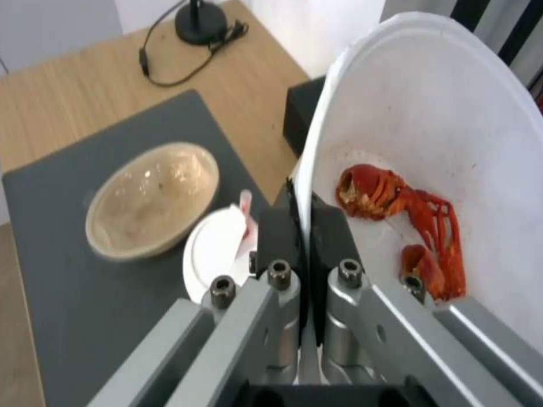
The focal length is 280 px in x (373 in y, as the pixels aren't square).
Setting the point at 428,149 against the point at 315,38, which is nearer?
the point at 428,149

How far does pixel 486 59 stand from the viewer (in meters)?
0.17

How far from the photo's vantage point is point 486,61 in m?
0.17

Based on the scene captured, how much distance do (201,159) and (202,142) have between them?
10.6 cm

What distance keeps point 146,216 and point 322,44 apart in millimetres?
507

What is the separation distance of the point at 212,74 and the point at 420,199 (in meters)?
0.62

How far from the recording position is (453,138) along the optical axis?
0.20 metres

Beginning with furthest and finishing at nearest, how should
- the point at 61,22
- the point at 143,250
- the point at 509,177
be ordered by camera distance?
the point at 61,22 → the point at 143,250 → the point at 509,177

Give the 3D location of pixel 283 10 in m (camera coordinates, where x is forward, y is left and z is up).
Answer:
(0.765, -0.032, 0.397)

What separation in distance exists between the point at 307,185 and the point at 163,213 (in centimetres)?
44.0

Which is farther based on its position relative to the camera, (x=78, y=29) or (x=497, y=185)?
(x=78, y=29)

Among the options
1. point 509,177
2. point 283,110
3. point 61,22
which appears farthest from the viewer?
point 61,22

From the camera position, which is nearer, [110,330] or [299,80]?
[110,330]

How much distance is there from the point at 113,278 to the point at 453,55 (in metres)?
0.49

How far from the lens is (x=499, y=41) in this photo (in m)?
0.89

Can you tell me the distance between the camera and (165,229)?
1.578ft

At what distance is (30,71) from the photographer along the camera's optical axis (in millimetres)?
655

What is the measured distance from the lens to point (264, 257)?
0.10 meters

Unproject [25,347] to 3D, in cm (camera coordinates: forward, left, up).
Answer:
(104.9, 92.7, -40.6)

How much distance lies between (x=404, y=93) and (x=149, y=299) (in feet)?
1.38

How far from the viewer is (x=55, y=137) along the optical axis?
568 millimetres

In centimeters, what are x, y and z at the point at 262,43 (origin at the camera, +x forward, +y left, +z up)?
(79.3, 2.6, 34.1)

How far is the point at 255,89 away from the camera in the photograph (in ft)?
2.32
